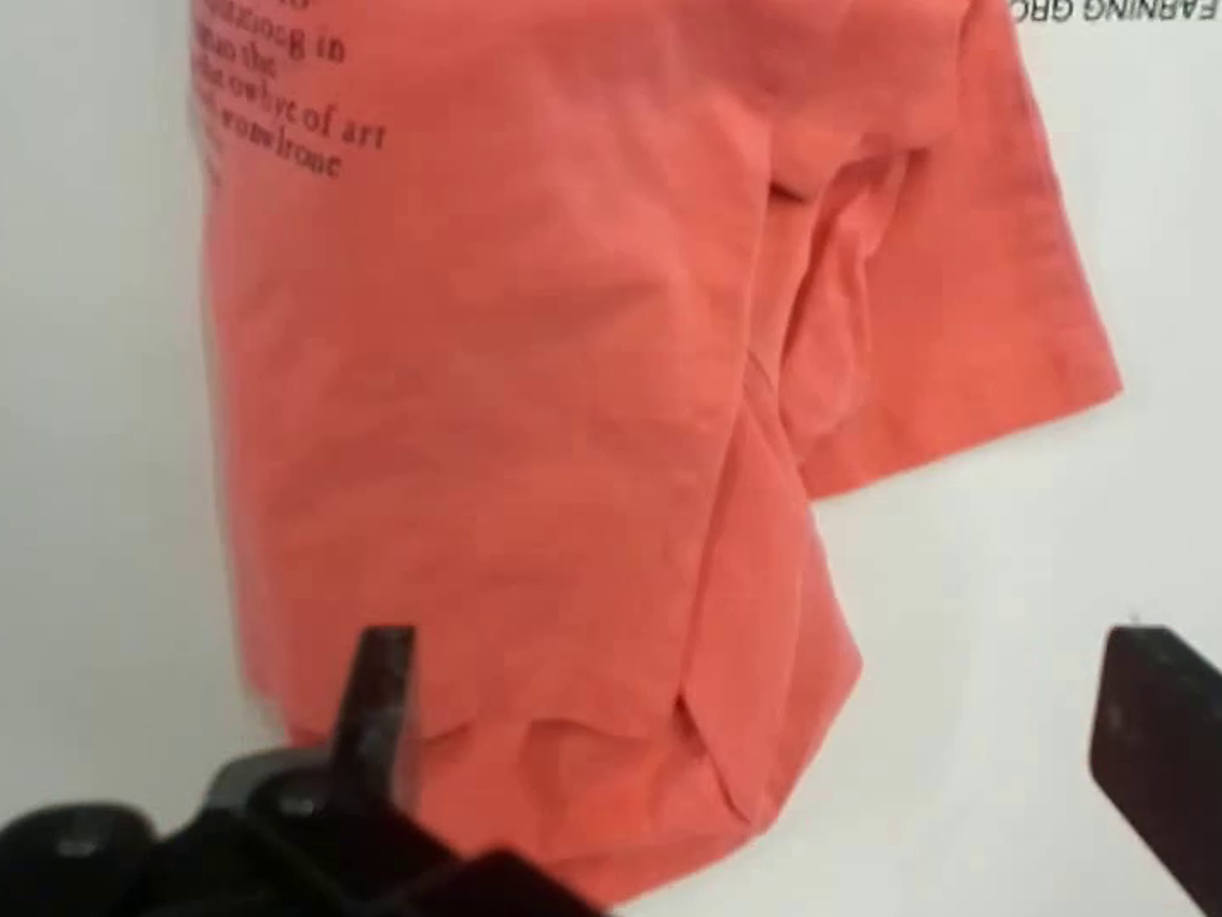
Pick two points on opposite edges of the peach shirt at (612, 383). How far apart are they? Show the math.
Physical span: about 26.0 cm
Endpoints: (215, 410), (1111, 351)
Span in pixels = sqrt((1111 - 215)^2 + (410 - 351)^2) = 898 px
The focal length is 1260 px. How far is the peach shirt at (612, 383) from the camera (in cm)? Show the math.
Distance from the camera = focal length * physical span / span in pixels = 1260 * 26.0 / 898 = 36.5 cm
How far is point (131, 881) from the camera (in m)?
0.103
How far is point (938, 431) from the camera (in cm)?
37.1
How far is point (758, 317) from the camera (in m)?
0.357
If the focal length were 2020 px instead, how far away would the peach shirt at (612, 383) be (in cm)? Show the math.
Distance from the camera = focal length * physical span / span in pixels = 2020 * 26.0 / 898 = 58.5 cm
